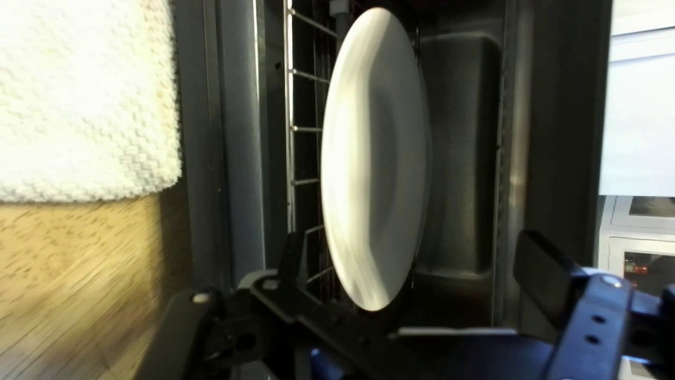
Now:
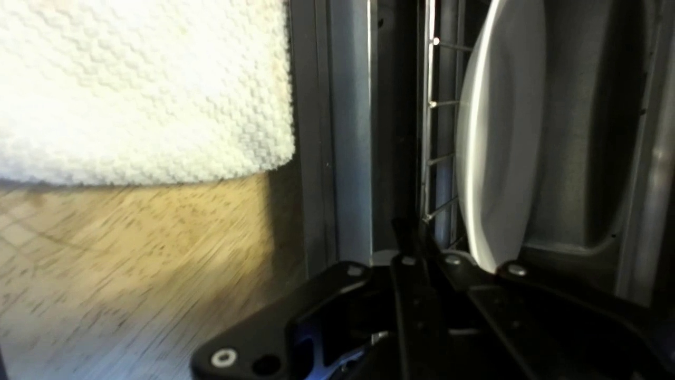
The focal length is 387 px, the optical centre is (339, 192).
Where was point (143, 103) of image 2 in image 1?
[8, 119]
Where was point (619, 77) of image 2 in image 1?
[494, 123]
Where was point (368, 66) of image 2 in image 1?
[257, 98]
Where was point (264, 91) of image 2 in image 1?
[147, 115]
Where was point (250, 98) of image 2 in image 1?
[132, 121]
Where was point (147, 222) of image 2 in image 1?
[10, 242]
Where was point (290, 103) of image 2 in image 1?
[177, 129]
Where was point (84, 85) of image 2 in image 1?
out of view
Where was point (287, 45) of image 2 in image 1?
[173, 76]
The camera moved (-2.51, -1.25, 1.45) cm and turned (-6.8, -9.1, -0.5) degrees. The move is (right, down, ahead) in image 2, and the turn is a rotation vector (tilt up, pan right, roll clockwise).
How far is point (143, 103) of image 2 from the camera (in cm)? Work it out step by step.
In image 1: (8, 119)
Lens distortion: small
Corrected for the turn = (8, 119) rotated by (6.8, 9.1, 0.5) degrees = (96, 79)
Shift in x = 96 - 143 = -47 px
Pixels from centre = 96 - 339 = -243 px
Depth = (focal length · move right - pixels from centre · move ahead) / shift = (387 · (-2.51) - (-243) · 1.45) / (-47) = (-971.37 - (-352.35)) / (-47) = -619.02 / (-47) = 13.2 cm
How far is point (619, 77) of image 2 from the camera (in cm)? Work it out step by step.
In image 1: (494, 123)
Lens distortion: small
Corrected for the turn = (494, 123) rotated by (6.8, 9.1, 0.5) degrees = (578, 68)
Shift in x = 578 - 619 = -41 px
Pixels from centre = 578 - 339 = 239 px
Depth = (focal length · move right - pixels from centre · move ahead) / shift = (387 · (-2.51) - 239 · 1.45) / (-41) = (-971.37 - 346.55) / (-41) = -1317.92 / (-41) = 32.1 cm
